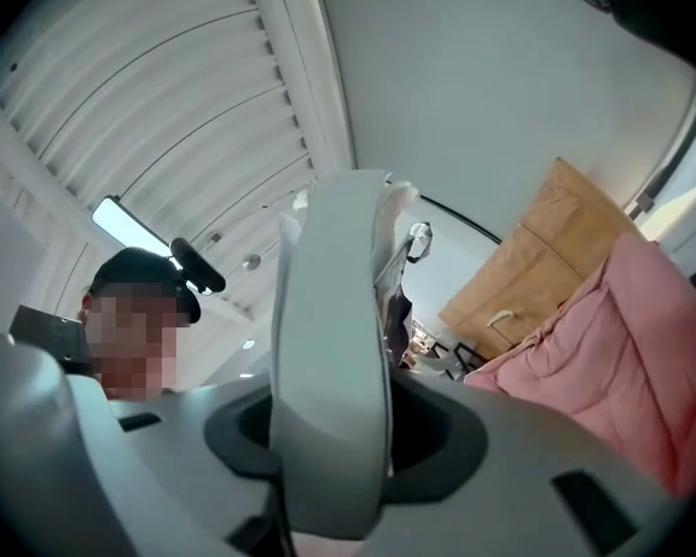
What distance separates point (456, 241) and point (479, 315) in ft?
2.252

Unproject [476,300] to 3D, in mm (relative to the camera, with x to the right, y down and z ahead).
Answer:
(1034, 173, 1288)

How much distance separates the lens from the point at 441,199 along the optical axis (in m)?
1.258

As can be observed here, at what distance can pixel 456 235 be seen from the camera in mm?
1217

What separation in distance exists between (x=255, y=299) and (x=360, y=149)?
2.148 metres

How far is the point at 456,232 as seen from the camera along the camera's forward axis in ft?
4.007

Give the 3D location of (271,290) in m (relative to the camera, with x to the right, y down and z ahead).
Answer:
(-1.058, 0.167, 2.386)

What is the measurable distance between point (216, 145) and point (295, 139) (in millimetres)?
703

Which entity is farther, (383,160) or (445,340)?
(445,340)

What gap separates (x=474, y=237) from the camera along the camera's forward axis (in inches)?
45.94

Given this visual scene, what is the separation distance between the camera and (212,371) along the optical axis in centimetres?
237.1

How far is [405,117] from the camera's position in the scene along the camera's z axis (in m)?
0.965

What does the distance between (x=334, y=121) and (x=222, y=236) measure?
1447 mm

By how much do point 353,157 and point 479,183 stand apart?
1.184 m

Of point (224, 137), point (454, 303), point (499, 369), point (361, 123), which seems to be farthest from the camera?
point (454, 303)

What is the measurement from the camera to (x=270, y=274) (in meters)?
2.214

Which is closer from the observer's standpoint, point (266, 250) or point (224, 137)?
point (224, 137)

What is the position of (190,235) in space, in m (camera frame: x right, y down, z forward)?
(-1.400, -0.391, 1.284)

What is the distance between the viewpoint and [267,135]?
123.2cm

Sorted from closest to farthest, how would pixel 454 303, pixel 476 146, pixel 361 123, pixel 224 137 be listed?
pixel 476 146
pixel 224 137
pixel 361 123
pixel 454 303

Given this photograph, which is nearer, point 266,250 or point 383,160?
point 383,160

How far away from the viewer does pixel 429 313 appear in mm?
2176

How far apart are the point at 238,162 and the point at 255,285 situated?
143.0cm
